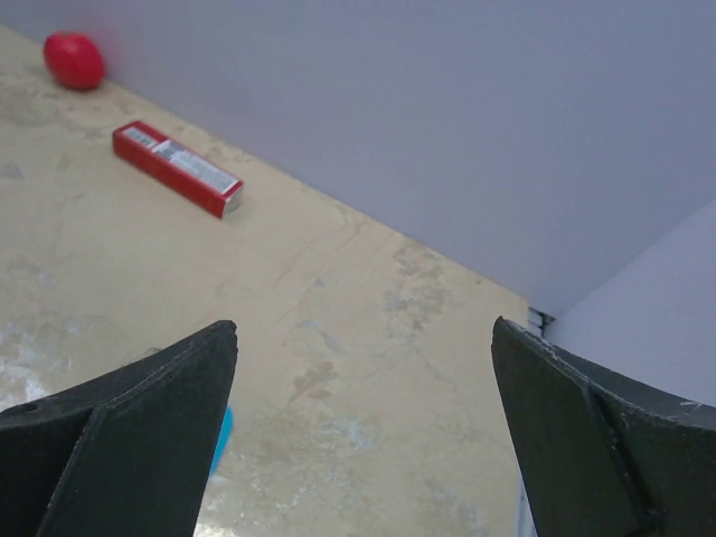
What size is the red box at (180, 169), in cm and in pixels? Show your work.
Actual size ≈ 19.4 cm
Edge pixels: (116, 130), (238, 204)
Apparent size = √((238 − 116)² + (204 − 130)²) = 143 px
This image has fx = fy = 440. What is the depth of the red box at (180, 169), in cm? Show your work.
Depth = focal length × actual size / apparent size = 440 × 19.4 / 143 = 59.7 cm
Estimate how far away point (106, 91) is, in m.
0.701
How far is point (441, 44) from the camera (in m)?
0.542
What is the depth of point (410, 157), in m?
0.657
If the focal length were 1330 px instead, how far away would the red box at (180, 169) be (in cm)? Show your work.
Depth = focal length × actual size / apparent size = 1330 × 19.4 / 143 = 180.4 cm
